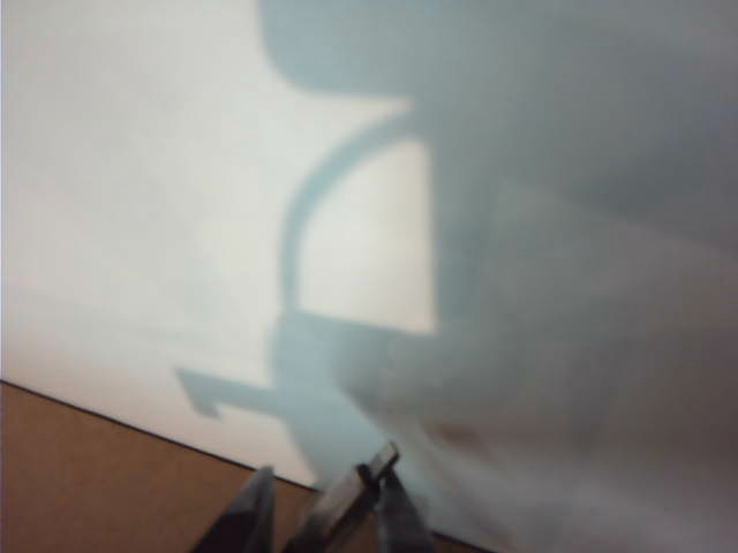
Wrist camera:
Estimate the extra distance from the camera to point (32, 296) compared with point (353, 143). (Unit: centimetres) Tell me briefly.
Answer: 6.2 centimetres.
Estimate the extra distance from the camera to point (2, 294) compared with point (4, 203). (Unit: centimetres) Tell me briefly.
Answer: 2.7 centimetres.
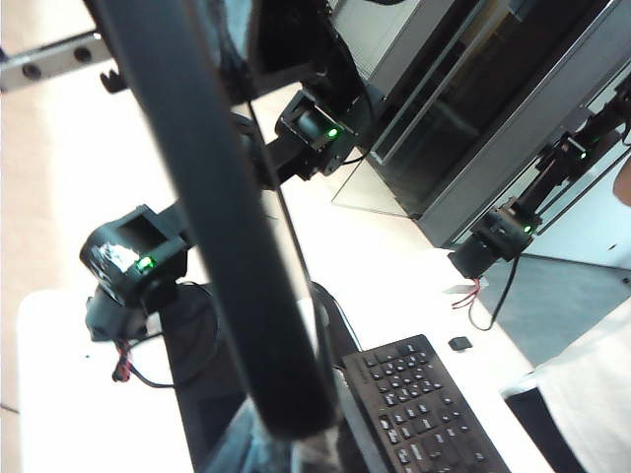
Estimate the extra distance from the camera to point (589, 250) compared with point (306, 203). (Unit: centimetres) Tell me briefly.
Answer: 174.3 centimetres.
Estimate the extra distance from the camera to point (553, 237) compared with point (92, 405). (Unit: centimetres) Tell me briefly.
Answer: 345.2 centimetres.
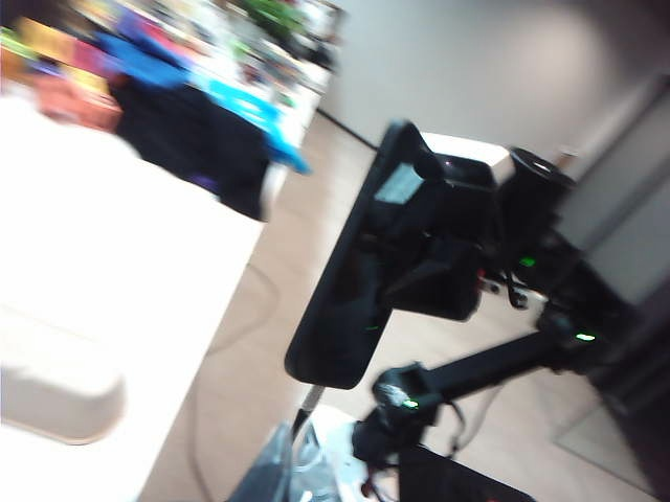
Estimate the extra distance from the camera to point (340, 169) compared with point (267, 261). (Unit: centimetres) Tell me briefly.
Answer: 154.2 centimetres.
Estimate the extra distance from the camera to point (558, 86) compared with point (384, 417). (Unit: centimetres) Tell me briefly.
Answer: 316.8 centimetres.
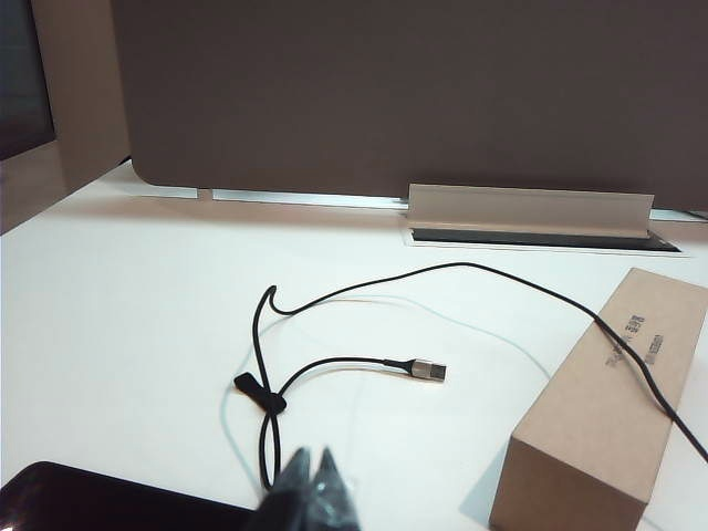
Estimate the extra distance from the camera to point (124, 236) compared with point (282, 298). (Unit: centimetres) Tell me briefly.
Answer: 13.2 centimetres.
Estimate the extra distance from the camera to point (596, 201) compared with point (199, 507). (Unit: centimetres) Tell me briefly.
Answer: 48.7 centimetres.
